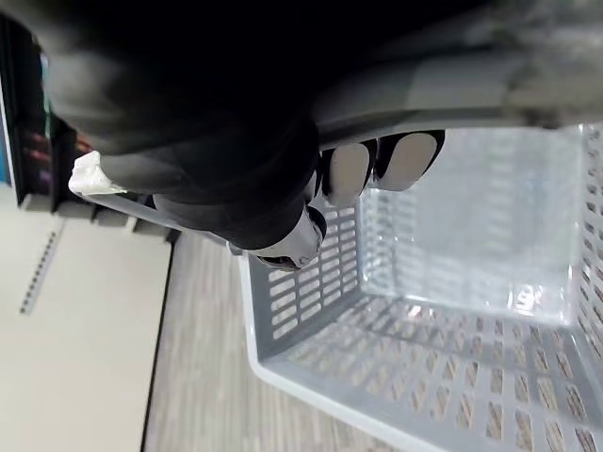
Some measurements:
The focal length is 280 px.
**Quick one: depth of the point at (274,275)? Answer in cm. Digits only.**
27.4

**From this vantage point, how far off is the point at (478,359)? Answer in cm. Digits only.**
24.3

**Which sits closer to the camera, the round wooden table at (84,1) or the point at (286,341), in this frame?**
Can't see any round wooden table

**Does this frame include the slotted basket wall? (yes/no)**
Yes

